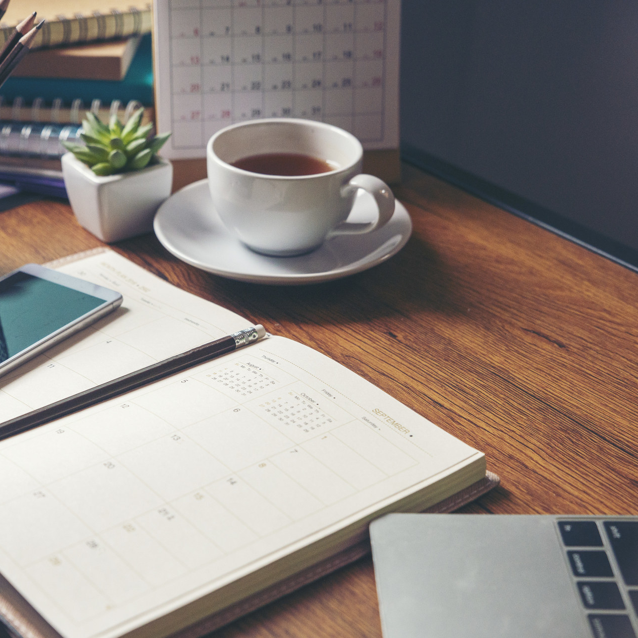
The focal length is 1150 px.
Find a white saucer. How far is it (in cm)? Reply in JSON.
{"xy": [242, 264], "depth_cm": 65.1}
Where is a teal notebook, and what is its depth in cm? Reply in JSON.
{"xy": [57, 85], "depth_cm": 76.7}
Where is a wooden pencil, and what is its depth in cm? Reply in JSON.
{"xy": [100, 391], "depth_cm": 54.0}
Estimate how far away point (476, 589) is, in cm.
45.4
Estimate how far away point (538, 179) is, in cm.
84.8
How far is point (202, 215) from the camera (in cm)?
70.1
